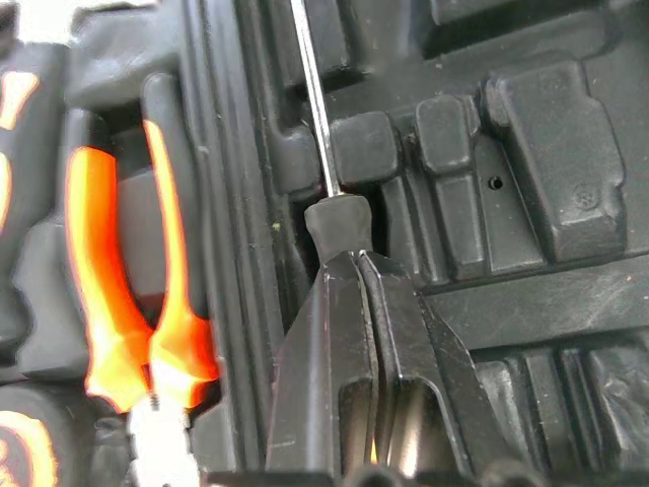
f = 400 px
The distance from the camera to the screwdriver at (335, 218) is 0.104 metres.
Taking depth into account, point (454, 170) and the screwdriver at (335, 218) are 0.032 metres apart.
The distance between the lens and point (37, 86) is 0.139 metres.
The black tool case at (527, 151) sits 0.096 metres from the camera.
The distance from the camera to point (262, 325) exceeds that to point (384, 444) by 0.036 metres.
From the viewpoint of this photo, point (549, 299) is 0.099 metres away.
